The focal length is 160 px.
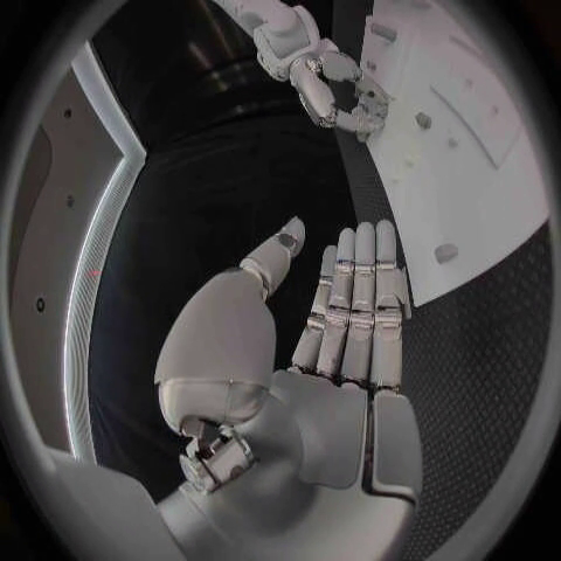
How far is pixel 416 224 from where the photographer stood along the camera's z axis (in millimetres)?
172

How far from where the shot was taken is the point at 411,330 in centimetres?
19.3

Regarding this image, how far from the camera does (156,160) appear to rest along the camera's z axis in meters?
1.224

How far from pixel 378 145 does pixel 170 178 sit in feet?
4.865

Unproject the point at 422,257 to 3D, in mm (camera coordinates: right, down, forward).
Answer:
(188, -24, 166)

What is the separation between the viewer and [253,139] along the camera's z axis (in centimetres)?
105.2

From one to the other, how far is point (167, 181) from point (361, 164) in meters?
1.421

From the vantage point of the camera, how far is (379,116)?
0.199 metres

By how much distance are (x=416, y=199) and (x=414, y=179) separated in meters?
0.023

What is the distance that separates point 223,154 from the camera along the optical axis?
1.036 m

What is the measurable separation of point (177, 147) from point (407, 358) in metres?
2.052

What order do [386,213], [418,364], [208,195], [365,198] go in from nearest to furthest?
[418,364] < [386,213] < [365,198] < [208,195]

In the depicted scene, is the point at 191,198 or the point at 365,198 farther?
the point at 191,198

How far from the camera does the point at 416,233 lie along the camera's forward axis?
0.174 meters

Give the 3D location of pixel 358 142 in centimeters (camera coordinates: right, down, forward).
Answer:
(20.2, -29.7, 34.2)

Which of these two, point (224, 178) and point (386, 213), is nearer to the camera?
point (386, 213)

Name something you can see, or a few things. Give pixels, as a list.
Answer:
- lit wall strip (89, 316)

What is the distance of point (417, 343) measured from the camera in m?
0.177
